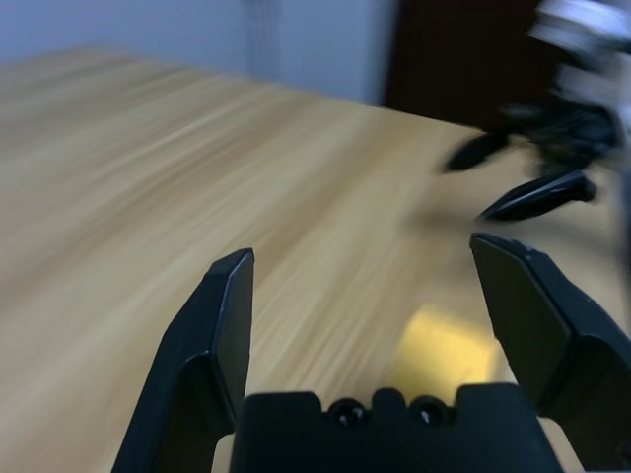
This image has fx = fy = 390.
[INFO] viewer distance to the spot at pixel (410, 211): 0.468 metres
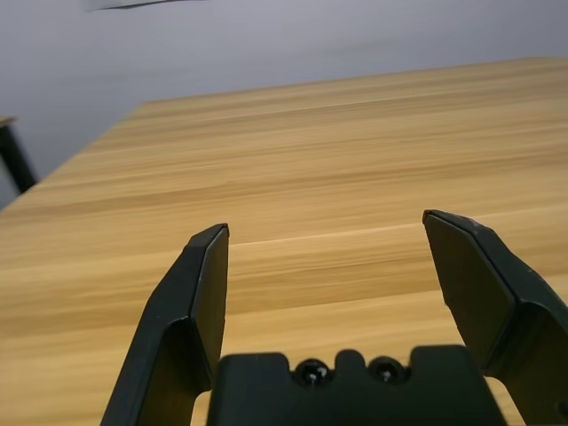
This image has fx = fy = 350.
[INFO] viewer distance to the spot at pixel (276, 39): 0.816 metres
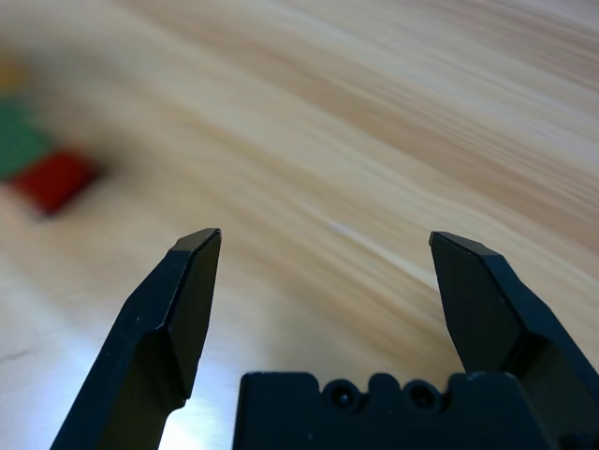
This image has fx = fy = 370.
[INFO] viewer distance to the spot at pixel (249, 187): 0.249 metres
